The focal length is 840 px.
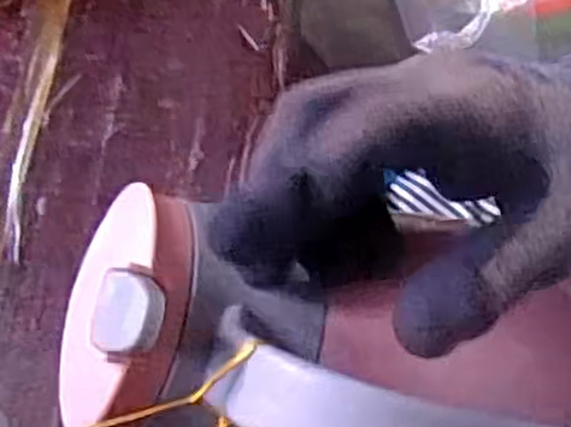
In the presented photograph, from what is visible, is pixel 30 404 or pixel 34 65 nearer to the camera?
pixel 30 404

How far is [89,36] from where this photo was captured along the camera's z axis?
1.462ft

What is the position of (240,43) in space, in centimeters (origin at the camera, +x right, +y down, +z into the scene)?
(-2.3, -8.8, 43.4)

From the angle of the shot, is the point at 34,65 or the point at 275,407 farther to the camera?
the point at 34,65

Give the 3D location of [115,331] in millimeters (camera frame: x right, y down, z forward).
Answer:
(-50, 34, 247)

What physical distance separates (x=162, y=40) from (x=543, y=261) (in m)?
0.263

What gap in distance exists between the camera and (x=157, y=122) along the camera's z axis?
0.419 metres

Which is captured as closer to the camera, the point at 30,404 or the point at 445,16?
the point at 30,404

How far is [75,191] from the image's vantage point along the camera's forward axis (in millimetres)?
410

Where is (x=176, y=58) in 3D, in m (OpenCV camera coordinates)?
(-0.056, -0.080, 0.434)

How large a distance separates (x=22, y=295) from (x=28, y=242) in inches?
1.03

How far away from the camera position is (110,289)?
259mm

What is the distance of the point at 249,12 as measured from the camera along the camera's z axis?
0.442 metres

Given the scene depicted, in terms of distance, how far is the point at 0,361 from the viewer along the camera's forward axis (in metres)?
0.385

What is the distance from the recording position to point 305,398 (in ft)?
0.738

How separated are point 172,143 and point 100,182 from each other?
0.040m

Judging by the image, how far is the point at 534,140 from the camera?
247mm

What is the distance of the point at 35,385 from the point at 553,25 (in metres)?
0.338

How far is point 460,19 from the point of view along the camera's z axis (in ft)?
1.581

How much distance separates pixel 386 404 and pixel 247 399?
39mm

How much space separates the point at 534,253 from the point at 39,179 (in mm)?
261

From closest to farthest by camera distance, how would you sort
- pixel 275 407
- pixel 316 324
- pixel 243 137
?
pixel 275 407
pixel 316 324
pixel 243 137

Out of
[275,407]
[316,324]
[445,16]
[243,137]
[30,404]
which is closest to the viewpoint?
[275,407]
